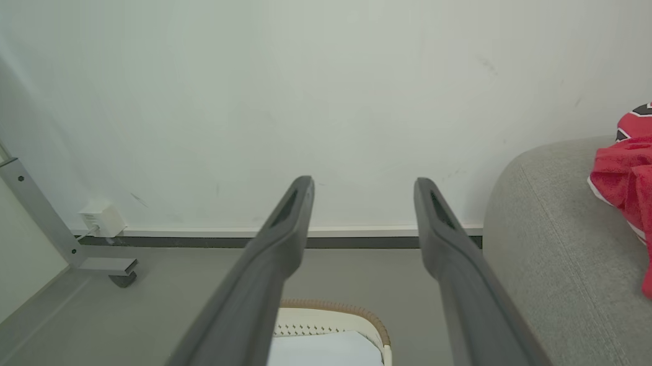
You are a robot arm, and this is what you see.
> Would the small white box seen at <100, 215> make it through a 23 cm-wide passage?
yes
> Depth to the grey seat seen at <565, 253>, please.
28.7 cm
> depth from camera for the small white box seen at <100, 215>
82.6 cm
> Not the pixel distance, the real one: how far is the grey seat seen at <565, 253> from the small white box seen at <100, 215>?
109.3 cm
